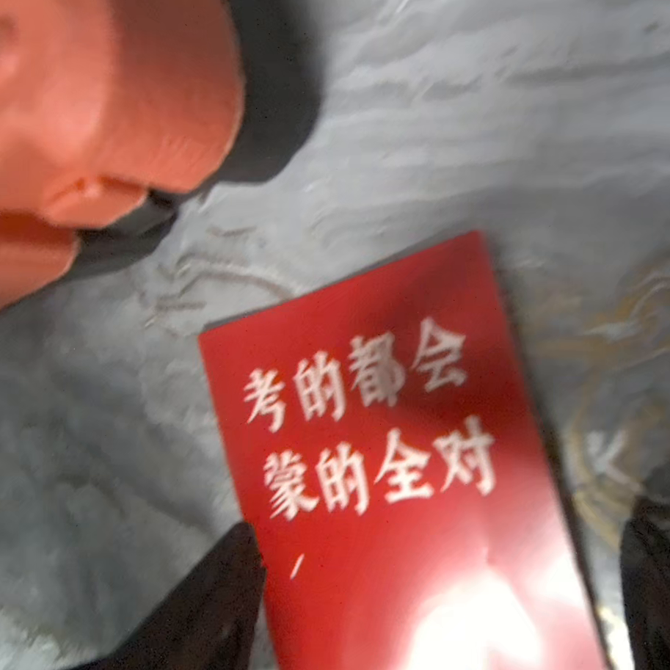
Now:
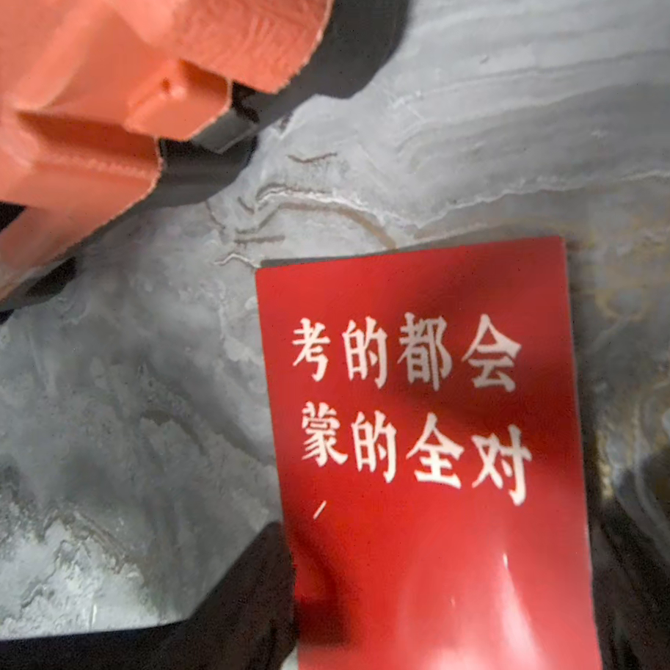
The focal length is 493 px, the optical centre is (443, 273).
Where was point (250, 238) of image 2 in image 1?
[171, 305]
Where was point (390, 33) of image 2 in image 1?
[301, 127]
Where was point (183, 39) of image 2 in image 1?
[95, 161]
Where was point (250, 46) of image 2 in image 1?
[162, 160]
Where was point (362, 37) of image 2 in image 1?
[273, 134]
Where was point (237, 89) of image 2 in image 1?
[151, 190]
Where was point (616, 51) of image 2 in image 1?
[494, 159]
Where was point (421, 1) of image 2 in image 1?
[329, 99]
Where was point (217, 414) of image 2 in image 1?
[138, 478]
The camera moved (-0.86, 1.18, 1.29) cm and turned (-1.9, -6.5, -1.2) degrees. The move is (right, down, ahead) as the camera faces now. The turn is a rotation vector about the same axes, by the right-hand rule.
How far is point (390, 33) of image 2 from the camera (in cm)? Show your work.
Match in image 1: (301, 127)
Lens distortion: small, but non-square pixels can throw off triangulation
Depth by eye ≈ 11.0 cm
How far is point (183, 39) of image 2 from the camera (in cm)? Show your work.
Match in image 1: (95, 161)
Lens distortion: small, but non-square pixels can throw off triangulation
Depth by eye ≈ 7.8 cm
